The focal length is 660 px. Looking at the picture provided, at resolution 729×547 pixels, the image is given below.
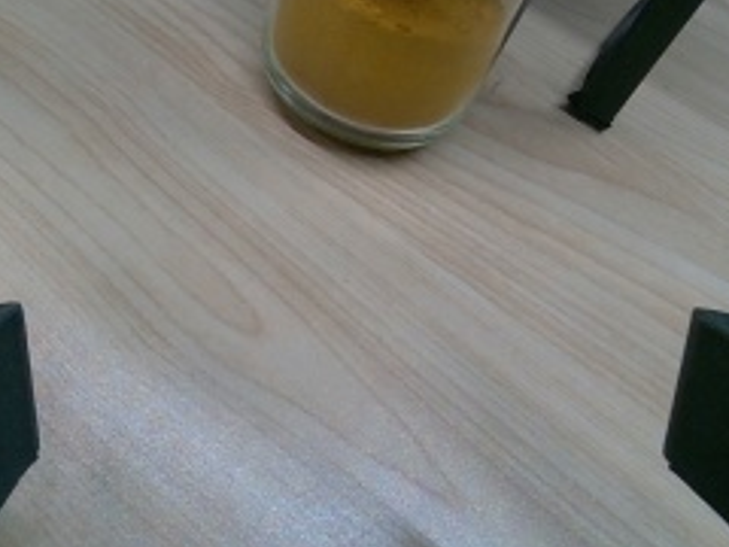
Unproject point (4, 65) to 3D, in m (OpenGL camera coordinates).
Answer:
(-0.127, 0.074, -0.221)

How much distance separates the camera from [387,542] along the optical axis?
0.165 m

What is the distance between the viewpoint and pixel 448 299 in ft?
0.733

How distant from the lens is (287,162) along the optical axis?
9.37 inches

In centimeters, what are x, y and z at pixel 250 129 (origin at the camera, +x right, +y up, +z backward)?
(-4.3, 5.3, -24.2)

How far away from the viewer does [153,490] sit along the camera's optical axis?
0.498ft

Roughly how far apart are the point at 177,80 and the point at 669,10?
201 millimetres

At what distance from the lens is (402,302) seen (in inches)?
8.48

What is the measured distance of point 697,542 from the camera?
0.649 ft

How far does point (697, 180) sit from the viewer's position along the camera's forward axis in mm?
322

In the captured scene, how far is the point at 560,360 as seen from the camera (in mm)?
223

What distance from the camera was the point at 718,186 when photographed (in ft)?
1.068

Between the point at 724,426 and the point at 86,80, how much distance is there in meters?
0.222

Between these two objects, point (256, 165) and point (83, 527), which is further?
point (256, 165)

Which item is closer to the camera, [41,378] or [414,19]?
[41,378]

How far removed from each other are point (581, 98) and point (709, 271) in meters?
0.094

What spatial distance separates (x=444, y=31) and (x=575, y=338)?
0.365ft

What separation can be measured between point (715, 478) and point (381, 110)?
174 mm

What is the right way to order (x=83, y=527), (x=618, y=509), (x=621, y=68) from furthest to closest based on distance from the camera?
(x=621, y=68), (x=618, y=509), (x=83, y=527)

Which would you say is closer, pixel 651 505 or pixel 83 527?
pixel 83 527

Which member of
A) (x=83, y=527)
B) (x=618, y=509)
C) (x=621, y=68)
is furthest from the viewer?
(x=621, y=68)

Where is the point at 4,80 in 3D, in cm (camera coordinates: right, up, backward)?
(-12.5, 6.7, -21.6)

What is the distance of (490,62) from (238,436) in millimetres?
161
